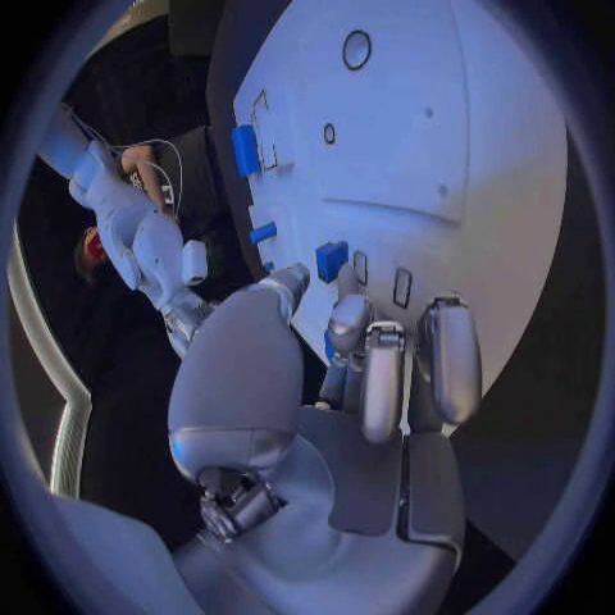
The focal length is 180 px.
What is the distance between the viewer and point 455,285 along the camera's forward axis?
7.3 centimetres

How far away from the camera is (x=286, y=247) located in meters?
0.244

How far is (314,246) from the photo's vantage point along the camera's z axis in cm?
18.0

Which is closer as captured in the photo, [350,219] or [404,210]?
[404,210]

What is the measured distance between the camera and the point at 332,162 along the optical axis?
11.3cm

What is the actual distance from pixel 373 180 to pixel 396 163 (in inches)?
0.75

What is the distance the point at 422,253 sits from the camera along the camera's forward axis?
8.5 centimetres

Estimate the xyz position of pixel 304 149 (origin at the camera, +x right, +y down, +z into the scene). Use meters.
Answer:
(-0.005, -0.117, 0.133)

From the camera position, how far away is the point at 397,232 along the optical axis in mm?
94

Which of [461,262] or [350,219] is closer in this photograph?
[461,262]

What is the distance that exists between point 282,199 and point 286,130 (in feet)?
0.246

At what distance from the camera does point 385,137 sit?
7.2cm

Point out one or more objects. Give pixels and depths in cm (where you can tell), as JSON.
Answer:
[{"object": "blue block", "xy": [333, 260], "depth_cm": 12.8}, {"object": "small blue peg", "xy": [328, 347]}]

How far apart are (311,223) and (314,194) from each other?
0.089 ft

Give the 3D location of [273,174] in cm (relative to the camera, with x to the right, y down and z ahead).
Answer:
(-4.8, -14.1, 19.9)

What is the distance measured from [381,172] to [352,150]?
25 mm

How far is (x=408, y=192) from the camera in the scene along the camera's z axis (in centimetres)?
7.7

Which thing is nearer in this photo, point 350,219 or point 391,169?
point 391,169
